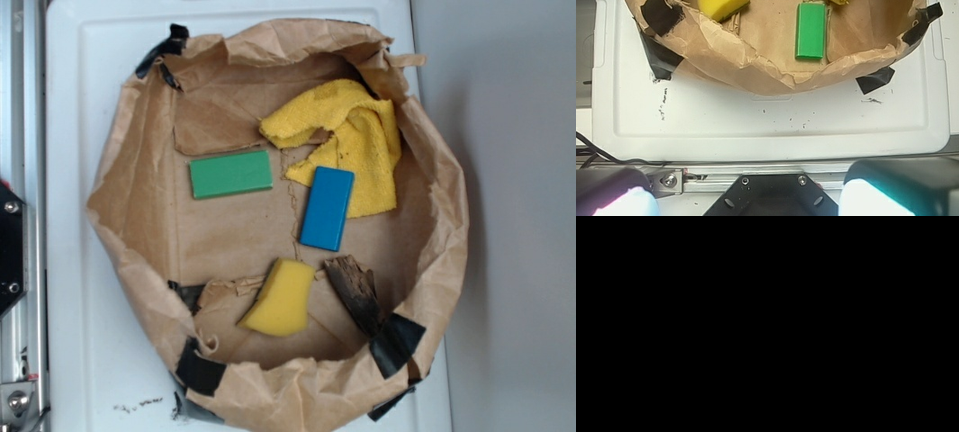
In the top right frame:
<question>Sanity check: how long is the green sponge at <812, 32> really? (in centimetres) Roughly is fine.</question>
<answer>6 centimetres</answer>
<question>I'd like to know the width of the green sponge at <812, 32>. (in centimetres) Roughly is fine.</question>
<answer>3 centimetres</answer>
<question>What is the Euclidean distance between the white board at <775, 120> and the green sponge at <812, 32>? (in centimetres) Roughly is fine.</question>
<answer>11 centimetres</answer>
